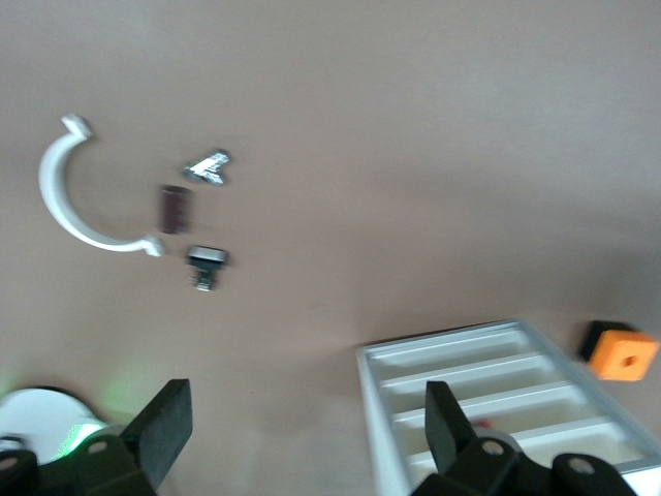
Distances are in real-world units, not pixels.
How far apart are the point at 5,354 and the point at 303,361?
1.517 ft

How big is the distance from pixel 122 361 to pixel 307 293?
320 mm

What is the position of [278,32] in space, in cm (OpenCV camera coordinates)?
(-6.7, -26.7, 48.3)

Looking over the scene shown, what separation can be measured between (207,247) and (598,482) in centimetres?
54.9

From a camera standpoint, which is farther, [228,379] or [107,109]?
[228,379]

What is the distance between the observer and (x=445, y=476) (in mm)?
90

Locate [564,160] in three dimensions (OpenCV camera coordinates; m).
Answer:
(0.337, -0.134, 0.580)

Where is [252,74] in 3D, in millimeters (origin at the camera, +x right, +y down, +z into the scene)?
(-102, -222, 499)

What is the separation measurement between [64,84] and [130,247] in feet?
0.702

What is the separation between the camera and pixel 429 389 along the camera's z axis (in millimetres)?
147

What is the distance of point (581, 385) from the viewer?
536 mm

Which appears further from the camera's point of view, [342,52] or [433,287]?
[433,287]

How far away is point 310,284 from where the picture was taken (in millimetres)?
619

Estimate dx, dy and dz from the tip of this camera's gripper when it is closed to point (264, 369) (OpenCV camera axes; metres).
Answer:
(-0.105, 0.134, 0.507)

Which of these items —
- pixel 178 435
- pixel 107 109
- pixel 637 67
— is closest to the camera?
pixel 178 435

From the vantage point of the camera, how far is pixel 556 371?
1.906ft

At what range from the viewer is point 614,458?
454 mm

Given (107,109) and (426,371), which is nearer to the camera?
(107,109)

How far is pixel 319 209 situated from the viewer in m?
0.574

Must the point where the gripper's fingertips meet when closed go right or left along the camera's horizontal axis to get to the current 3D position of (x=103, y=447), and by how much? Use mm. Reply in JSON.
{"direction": "left", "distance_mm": 52}

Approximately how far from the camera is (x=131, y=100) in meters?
0.497

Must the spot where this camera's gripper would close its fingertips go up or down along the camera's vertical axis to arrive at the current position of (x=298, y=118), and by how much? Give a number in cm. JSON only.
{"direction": "up", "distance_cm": 23.8}

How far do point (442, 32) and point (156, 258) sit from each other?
493mm

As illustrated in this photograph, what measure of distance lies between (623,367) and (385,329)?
402mm

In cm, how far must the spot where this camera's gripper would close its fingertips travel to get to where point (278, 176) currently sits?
42.5

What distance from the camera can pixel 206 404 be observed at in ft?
2.260

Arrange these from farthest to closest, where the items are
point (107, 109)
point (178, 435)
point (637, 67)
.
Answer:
point (637, 67) > point (107, 109) > point (178, 435)
